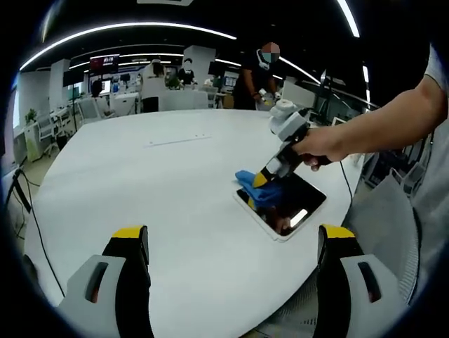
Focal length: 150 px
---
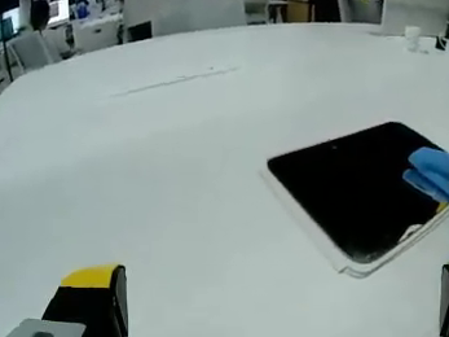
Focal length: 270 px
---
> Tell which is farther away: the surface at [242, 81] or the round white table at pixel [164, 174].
The surface at [242, 81].
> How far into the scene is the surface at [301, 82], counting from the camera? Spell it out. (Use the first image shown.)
Four hundred forty-one centimetres.
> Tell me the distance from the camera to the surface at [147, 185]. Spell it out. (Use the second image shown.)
Thirty centimetres.
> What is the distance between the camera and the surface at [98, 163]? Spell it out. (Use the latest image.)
Thirty-five centimetres.
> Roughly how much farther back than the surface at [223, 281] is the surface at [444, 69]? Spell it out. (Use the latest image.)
Forty-three centimetres.
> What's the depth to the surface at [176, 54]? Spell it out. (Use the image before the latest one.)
Three hundred ninety-four centimetres.
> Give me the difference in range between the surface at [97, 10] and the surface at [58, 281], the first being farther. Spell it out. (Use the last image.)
Three hundred seventy-nine centimetres.
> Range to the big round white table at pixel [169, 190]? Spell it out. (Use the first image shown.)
Thirty-four centimetres.
